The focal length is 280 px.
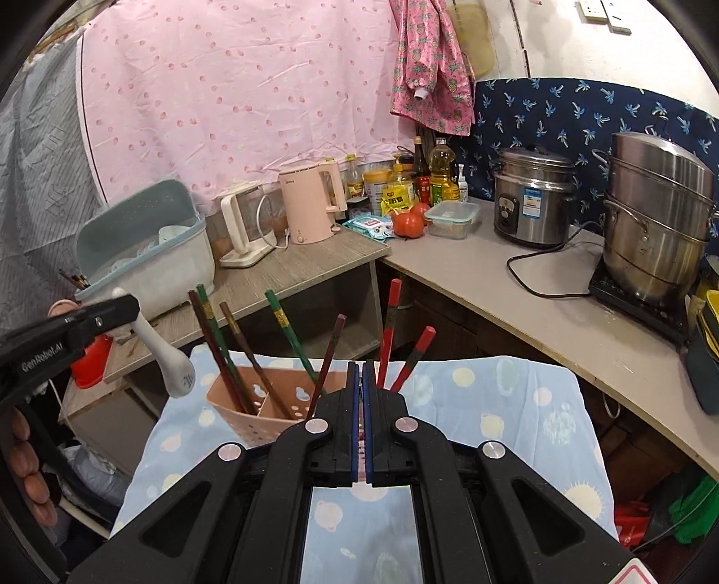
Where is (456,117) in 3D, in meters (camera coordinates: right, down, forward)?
(0.371, -0.722, 0.868)

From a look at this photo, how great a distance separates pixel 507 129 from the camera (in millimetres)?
772

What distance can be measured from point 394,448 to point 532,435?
1.087 ft

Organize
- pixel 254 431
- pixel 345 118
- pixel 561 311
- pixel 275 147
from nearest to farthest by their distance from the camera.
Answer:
pixel 254 431 < pixel 561 311 < pixel 275 147 < pixel 345 118

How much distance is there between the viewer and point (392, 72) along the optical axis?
2.702ft

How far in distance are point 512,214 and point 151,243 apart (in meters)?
1.020

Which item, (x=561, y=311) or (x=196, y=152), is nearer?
(x=561, y=311)

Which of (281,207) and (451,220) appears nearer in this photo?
(451,220)

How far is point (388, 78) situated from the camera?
0.843 meters

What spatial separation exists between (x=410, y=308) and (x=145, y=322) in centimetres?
86.4

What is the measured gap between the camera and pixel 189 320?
0.560 metres

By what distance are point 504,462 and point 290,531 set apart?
5.4 cm

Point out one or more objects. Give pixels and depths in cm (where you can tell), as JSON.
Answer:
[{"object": "blue spotted tablecloth", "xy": [494, 404], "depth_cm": 34.1}, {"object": "pink perforated utensil holder", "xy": [265, 412]}]

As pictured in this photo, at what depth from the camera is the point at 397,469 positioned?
0.212 feet

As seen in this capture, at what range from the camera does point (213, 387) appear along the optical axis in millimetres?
280

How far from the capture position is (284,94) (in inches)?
27.80

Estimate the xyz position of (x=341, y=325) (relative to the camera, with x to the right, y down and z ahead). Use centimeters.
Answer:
(-1.7, 1.9, 23.8)

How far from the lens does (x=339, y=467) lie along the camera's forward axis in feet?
0.216
